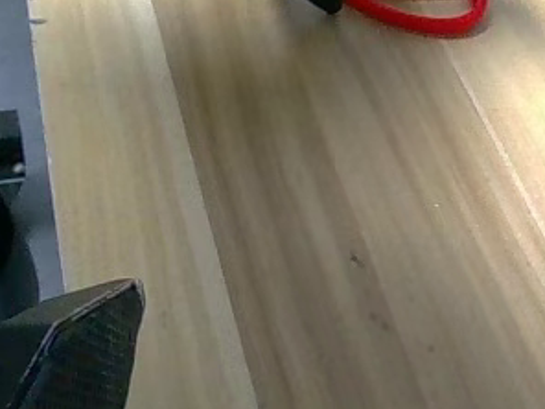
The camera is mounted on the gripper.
1. How far does the camera sit from the point at (437, 122) (cm)?
Roughly 34.2 cm.
2. From the camera's point of view, which is nearer: the point at (236, 67) or the point at (295, 266)?
The point at (295, 266).
3. Quick one: depth of the point at (415, 408) (cm)?
Roughly 24.8 cm.
4. From where this photo was taken, how far away is the point at (26, 404) (cm)?
Roughly 6.8 cm.
5. Range to the point at (196, 280) (cm)?
Roughly 27.0 cm.
6. What's the depth to the point at (207, 194) (cm)?
Roughly 29.7 cm.
7. Measure the straight-line distance from the point at (415, 408) to the point at (437, 122). Answer in cm.
Roughly 14.8 cm.
